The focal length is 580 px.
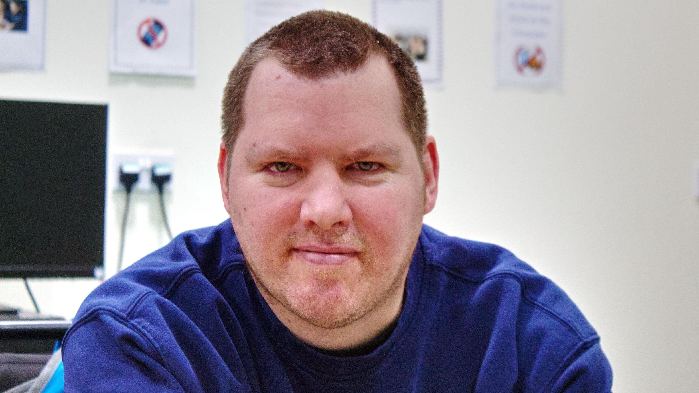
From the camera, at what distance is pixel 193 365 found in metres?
0.81

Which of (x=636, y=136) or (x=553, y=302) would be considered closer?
(x=553, y=302)

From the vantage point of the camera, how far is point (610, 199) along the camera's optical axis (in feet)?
6.15

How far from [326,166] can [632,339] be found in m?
1.44

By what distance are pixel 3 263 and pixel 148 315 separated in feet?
2.23

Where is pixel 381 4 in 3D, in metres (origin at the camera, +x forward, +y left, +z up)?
(1.71, -0.10, 0.57)

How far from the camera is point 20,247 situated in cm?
126

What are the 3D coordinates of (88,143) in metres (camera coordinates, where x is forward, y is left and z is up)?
(1.30, 0.59, 0.12)

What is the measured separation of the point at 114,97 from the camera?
1524 mm

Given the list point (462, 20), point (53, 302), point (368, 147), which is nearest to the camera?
point (368, 147)

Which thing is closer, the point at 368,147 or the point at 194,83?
the point at 368,147

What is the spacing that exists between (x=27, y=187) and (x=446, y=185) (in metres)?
1.11

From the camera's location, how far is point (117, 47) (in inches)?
59.9

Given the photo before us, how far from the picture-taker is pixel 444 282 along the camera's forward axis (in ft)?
3.50

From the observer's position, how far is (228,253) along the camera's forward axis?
3.31 ft

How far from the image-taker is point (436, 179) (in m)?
1.14

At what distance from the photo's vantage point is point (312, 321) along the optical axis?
90 cm

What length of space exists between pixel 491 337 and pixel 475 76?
101 centimetres

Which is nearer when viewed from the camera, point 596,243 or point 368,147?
point 368,147

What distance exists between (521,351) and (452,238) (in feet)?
0.82

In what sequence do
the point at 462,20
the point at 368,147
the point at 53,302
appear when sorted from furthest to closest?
the point at 462,20 > the point at 53,302 > the point at 368,147

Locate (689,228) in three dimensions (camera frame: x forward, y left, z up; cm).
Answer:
(193, -113, -11)

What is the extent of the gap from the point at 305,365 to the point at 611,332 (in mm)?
1303
